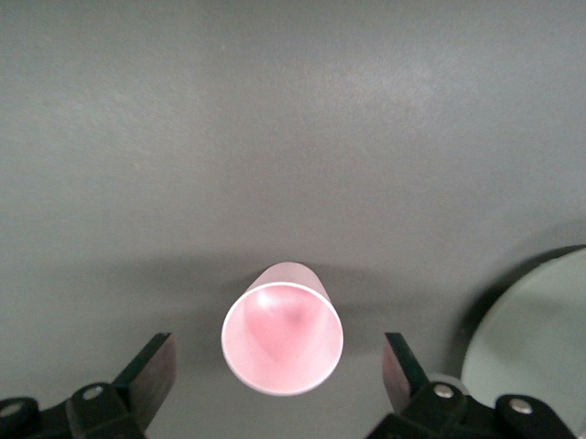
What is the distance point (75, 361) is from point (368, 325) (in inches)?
10.39

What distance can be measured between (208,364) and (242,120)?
0.701ft

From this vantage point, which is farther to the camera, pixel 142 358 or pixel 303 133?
pixel 303 133

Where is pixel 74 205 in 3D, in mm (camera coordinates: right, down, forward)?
(-186, -13, 296)

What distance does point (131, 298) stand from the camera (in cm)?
30.6

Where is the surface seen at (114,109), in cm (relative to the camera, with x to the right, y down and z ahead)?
(-14.6, -9.0, 28.4)

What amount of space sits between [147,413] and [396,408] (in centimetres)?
8.9

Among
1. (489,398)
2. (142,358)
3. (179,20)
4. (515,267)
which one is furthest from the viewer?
(515,267)

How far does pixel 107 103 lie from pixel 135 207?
0.086 m

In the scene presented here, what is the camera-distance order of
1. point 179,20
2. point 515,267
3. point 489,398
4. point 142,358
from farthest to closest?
1. point 515,267
2. point 179,20
3. point 489,398
4. point 142,358

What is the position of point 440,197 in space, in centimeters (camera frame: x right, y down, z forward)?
(11.9, -2.0, 28.9)

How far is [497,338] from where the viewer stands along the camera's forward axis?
25.7cm

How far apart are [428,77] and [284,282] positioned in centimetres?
19.5

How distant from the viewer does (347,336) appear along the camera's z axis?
308 mm

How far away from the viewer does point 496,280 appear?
29.7 cm

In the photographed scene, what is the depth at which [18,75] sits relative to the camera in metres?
0.282

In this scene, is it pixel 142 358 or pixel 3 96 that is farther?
pixel 3 96

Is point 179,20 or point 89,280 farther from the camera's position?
point 89,280

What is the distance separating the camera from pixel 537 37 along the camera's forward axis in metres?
0.270

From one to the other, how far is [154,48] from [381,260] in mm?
250

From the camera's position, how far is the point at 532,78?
0.274 m

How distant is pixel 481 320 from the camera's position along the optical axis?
11.92 inches

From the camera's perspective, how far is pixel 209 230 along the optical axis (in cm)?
29.6
